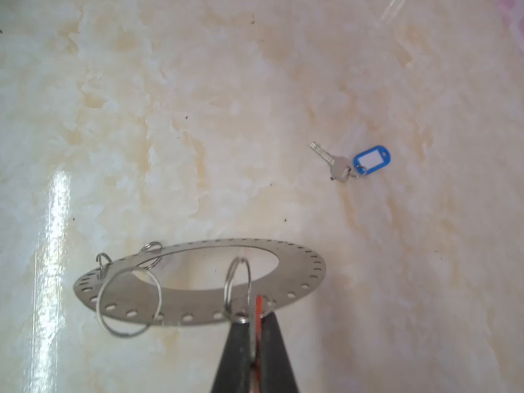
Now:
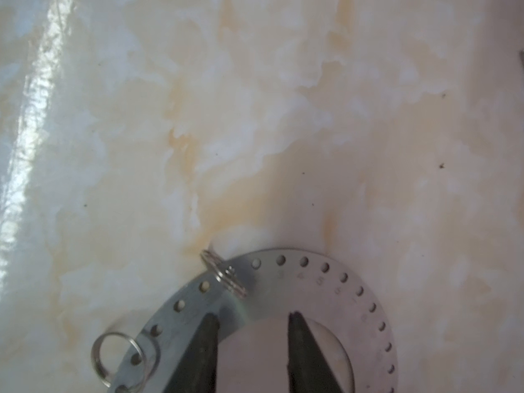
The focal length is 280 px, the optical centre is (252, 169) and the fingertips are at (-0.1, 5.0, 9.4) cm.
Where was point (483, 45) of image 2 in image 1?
[284, 151]
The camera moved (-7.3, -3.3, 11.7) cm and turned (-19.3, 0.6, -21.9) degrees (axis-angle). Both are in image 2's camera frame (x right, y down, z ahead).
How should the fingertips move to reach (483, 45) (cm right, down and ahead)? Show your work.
Same point in image 1: (284, 151)
Lens distortion: small
With the camera's turn undone = (284, 151) rotated by (19.3, -0.6, 21.9) degrees = (307, 67)
Parallax in x = 307 - 483 = -176 px
Pixels from centre = 307 - 252 = 55 px
Depth = (focal length * move right - pixels from centre * move ahead) / parallax = (280 * (-7.3) - 55 * 11.7) / (-176) = (-2044 - 643.5) / (-176) = -2687.5 / (-176) = 15.3 cm
Right of the camera ≈ 12.7 cm
Down from the camera ≈ -6.3 cm
From the fingertips = (right, down, depth) - fingertips = (12.7, -6.3, 15.3) - (-0.1, 5.0, 9.4) = (12.8, -11.3, 5.9) cm
Between the fingers? no
